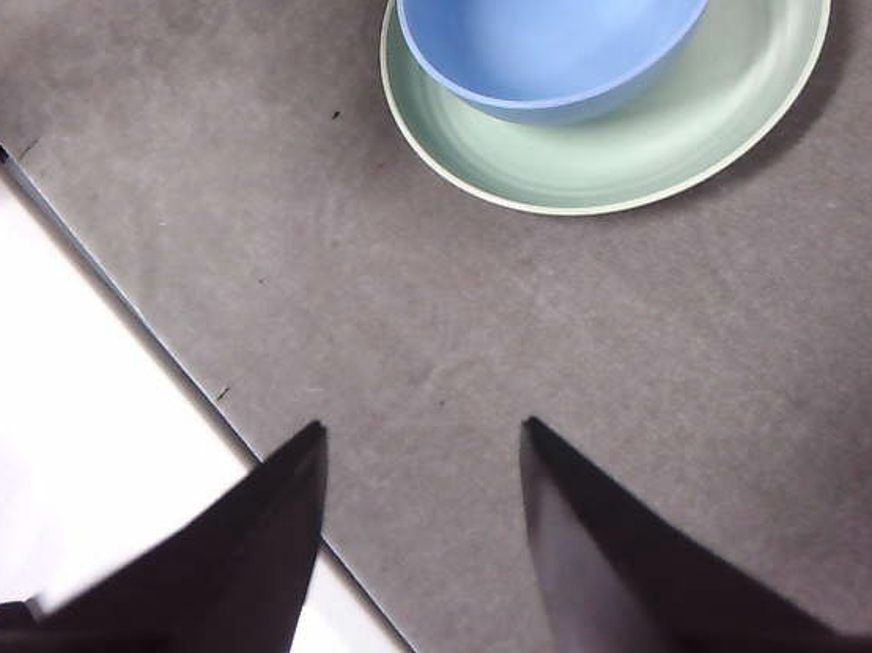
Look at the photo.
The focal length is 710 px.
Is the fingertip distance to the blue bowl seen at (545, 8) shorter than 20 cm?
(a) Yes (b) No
(b)

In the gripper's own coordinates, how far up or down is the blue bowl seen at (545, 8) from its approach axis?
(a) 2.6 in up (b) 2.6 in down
(a)

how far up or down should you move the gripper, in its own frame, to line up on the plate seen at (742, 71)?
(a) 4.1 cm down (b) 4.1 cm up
(b)

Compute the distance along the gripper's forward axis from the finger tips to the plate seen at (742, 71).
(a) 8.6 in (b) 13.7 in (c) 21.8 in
(a)

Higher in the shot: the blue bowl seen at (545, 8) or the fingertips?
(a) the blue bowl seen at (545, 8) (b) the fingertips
(a)

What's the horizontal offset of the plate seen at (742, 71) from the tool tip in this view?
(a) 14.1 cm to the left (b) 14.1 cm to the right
(b)

